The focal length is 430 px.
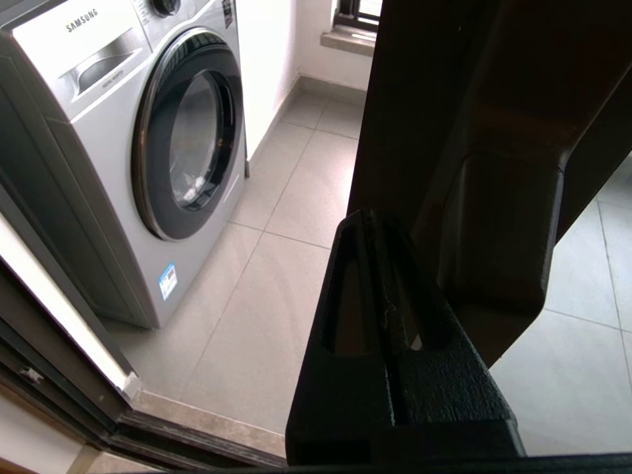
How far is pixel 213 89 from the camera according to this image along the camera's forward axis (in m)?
1.08

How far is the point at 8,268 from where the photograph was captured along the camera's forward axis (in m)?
0.62

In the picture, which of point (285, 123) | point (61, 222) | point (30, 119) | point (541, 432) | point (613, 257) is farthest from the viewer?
point (285, 123)

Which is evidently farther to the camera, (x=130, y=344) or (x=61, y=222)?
(x=130, y=344)

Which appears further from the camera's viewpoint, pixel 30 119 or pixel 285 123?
pixel 285 123

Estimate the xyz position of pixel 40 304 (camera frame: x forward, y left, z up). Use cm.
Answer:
(69.8, 44.2, -10.8)

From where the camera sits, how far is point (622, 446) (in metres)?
1.09

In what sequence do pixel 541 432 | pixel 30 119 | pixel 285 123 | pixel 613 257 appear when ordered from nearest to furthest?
1. pixel 30 119
2. pixel 541 432
3. pixel 613 257
4. pixel 285 123

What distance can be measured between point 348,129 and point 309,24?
451 millimetres

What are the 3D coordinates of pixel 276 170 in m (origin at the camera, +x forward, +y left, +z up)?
(1.644, 0.157, 0.254)

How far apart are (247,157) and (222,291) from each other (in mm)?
502

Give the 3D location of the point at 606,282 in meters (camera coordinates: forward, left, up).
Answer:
(1.416, -0.995, -0.155)

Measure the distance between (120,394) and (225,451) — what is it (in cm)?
28.2

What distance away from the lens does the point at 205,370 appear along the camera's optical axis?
1.16 meters

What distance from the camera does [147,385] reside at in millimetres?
1135

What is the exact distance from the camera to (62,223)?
2.960ft

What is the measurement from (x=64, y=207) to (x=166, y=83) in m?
0.31

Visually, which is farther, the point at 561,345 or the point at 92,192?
the point at 561,345

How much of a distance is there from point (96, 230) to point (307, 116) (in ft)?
3.86

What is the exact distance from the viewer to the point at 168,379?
1.15 metres

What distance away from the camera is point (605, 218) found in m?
1.59

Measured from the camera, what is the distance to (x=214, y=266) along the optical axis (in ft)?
4.48

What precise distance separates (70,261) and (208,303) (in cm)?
39.1
